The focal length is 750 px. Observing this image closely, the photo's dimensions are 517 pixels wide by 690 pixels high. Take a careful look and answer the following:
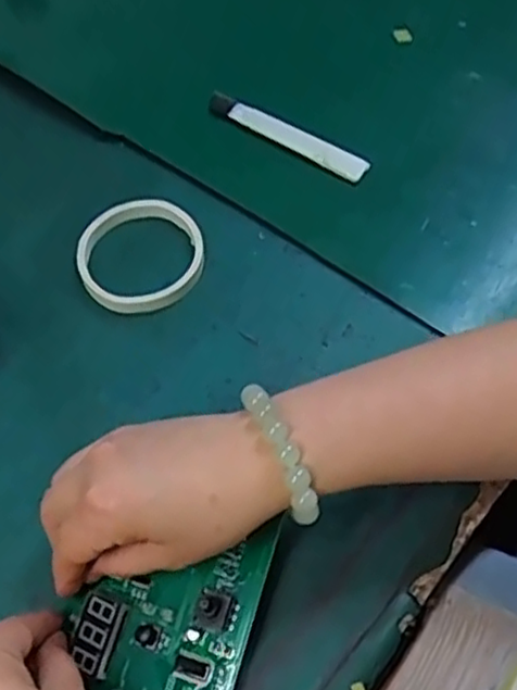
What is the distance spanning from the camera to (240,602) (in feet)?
1.262

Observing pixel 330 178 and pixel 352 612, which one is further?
pixel 330 178

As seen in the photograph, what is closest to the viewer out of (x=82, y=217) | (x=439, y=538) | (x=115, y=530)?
(x=115, y=530)

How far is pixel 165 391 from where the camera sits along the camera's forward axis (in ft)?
1.584

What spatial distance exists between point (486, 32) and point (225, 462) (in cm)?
47.6

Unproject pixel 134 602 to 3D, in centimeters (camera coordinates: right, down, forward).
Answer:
(-6.5, 13.5, 39.0)

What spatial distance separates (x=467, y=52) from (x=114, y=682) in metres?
0.538

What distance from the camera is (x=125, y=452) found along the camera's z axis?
0.346 m

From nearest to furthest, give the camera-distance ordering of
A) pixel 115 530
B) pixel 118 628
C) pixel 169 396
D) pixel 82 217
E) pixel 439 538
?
pixel 115 530 < pixel 118 628 < pixel 439 538 < pixel 169 396 < pixel 82 217

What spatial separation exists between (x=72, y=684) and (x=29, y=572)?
102 millimetres

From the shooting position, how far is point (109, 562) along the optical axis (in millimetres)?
365

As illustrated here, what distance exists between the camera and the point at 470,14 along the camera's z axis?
64.9cm

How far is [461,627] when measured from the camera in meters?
0.458

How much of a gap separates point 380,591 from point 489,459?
105 millimetres

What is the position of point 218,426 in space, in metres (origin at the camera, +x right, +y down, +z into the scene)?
(-0.019, 0.039, 0.357)

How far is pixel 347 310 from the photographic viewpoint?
0.509 metres

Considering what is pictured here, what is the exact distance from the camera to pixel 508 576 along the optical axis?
50.1 cm

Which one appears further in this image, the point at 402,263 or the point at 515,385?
the point at 402,263

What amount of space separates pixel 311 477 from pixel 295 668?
0.392 feet

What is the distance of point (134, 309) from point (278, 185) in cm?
15.0

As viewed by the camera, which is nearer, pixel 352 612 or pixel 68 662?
pixel 68 662

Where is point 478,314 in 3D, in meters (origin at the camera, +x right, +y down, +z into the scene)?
(0.145, -0.020, 0.504)

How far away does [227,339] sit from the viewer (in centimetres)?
49.7
